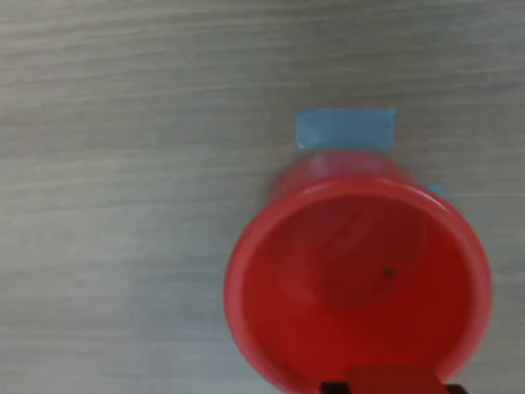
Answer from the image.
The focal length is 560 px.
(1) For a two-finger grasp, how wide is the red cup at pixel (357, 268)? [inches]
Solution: Approx. 3.7 in.
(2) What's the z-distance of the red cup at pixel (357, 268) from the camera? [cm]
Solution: Approx. 27.2 cm.
